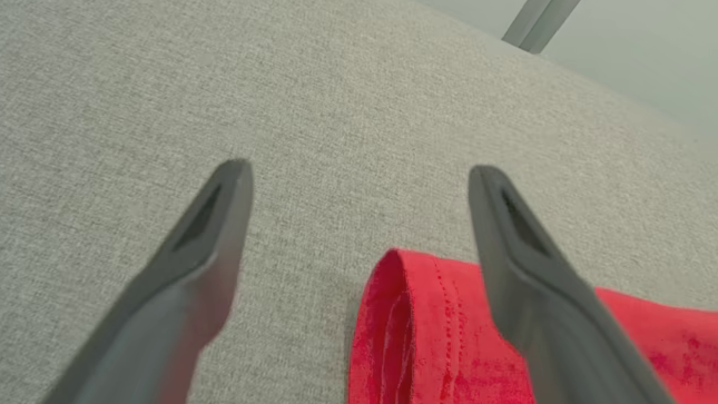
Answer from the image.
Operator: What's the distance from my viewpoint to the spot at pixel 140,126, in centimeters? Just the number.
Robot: 21.0
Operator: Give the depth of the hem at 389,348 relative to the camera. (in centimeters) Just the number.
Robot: 18.5
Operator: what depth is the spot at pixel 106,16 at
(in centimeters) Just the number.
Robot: 24.3
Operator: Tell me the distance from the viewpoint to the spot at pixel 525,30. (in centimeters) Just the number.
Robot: 73.8
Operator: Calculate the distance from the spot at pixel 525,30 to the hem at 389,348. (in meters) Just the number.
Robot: 0.660
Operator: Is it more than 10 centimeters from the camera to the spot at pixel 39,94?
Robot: Yes
